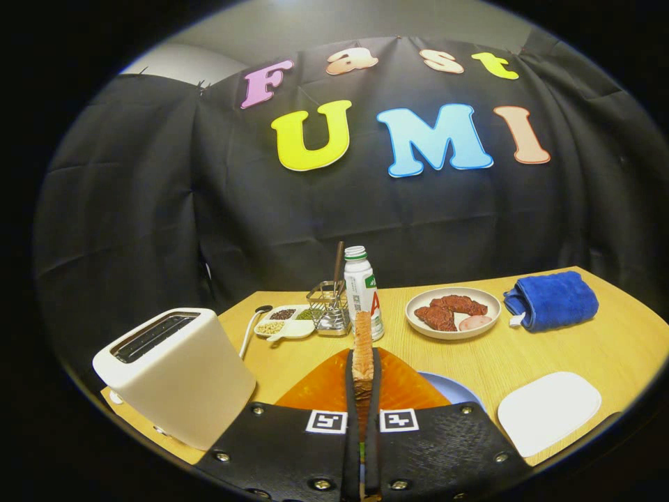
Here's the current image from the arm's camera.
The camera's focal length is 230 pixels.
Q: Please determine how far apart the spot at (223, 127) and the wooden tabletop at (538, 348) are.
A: The spot at (223, 127) and the wooden tabletop at (538, 348) sit about 1.353 m from each other.
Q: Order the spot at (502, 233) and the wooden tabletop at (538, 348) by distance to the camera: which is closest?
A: Comparing how far the spot at (502, 233) and the wooden tabletop at (538, 348) are from the camera, the nearer is the wooden tabletop at (538, 348).
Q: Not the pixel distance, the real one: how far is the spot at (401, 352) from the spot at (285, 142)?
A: The actual distance between the spot at (401, 352) and the spot at (285, 142) is close to 0.867 m.
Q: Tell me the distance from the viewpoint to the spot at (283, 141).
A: From where the picture was taken, the spot at (283, 141) is about 0.781 m away.
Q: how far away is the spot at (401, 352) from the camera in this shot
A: Along the camera's viewing axis, the spot at (401, 352) is 0.356 m out.
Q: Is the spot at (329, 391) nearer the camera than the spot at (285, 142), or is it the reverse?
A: The spot at (329, 391) and the spot at (285, 142) differ in depth, and the closer of them is the spot at (329, 391).
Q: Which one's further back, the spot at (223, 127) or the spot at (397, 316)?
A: Checking the spot at (223, 127) against the spot at (397, 316), the farther from the camera turns out to be the spot at (223, 127).
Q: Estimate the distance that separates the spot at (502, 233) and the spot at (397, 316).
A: The 3D distance between the spot at (502, 233) and the spot at (397, 316) comes to 0.485 m.
